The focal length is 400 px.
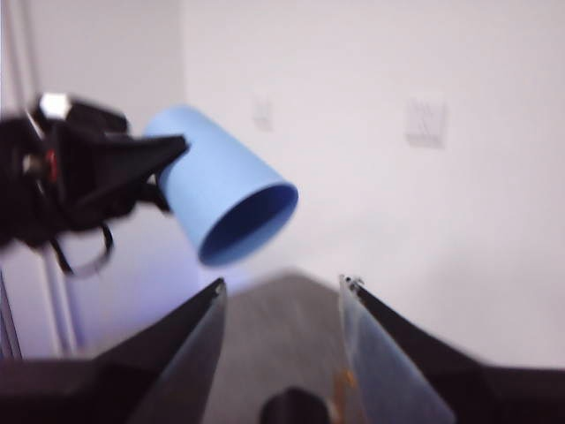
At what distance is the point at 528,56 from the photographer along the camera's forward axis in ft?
2.173

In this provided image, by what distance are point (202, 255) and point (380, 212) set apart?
0.747m

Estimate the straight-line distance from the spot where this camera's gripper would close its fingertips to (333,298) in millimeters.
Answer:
992

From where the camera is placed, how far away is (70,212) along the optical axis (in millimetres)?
287

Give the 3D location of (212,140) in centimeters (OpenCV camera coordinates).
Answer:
(-5.5, -5.0, 28.4)

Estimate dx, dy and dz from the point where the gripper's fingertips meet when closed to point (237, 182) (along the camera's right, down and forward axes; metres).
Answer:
(-0.033, -0.044, 0.119)

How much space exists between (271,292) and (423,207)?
0.486 metres

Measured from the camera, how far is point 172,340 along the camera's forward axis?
88 millimetres

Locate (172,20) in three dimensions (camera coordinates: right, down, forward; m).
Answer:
(-0.356, -0.579, 1.220)

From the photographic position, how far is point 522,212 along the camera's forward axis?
735 mm

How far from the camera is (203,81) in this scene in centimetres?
134.1

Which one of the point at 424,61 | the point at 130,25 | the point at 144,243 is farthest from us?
the point at 144,243

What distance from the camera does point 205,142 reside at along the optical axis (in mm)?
282

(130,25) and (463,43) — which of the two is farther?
(130,25)

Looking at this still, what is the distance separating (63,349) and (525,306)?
1.352 meters

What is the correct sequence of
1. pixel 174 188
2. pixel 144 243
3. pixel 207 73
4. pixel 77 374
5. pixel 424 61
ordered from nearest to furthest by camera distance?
pixel 77 374 → pixel 174 188 → pixel 424 61 → pixel 207 73 → pixel 144 243

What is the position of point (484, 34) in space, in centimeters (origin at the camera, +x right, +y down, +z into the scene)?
(34.1, -30.8, 70.0)

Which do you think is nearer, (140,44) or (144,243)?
(140,44)

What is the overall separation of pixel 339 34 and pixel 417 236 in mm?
492

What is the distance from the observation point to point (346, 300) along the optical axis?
4.86 inches

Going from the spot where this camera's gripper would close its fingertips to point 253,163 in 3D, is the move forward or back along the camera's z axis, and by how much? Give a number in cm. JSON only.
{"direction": "forward", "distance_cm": 13.8}

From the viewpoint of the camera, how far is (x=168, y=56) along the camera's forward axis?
1240mm

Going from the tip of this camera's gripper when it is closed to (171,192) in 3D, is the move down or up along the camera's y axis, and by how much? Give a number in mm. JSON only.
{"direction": "up", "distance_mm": 39}

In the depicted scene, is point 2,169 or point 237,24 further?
point 237,24

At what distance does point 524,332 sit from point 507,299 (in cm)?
7.1

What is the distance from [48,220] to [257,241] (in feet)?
0.507

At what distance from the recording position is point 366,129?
925 millimetres
